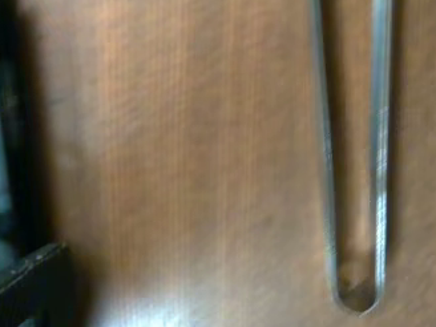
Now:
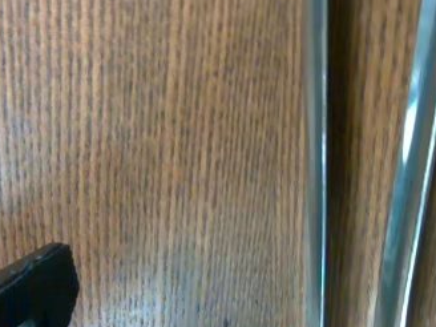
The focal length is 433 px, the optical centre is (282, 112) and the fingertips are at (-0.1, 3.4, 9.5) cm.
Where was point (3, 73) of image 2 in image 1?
[127, 53]
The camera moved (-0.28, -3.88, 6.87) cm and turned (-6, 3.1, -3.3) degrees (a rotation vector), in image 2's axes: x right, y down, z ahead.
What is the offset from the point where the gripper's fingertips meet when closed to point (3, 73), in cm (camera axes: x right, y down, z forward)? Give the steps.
Same point in image 1: (127, 53)
Lens distortion: small
With the camera's turn undone = (127, 53) rotated by (6, -3.1, 3.3) degrees = (102, -6)
Shift in x = 102 - 3 = 99 px
Pixels from centre = 102 - 282 = -180 px
Depth = (focal length * move right - pixels from centre * move ahead) / shift = (433 * (-0.28) - (-180) * 6.87) / 99 = (-121.24 - (-1236.6)) / 99 = 1115.36 / 99 = 11.3 cm
Right of the camera = (x - centre x) * depth / focal length = (3 - 282) * 11.3 / 433 = -7.3 cm
Down from the camera = (y - centre y) * depth / focal length = (73 - 112) * 11.3 / 433 = -1.0 cm
Offset = (right, down, depth) - fingertips = (-7.3, -1.0, 11.3) - (-0.1, 3.4, 9.5) = (-7.2, -4.4, 1.8) cm
If I closed now, would that point be between the fingertips? no
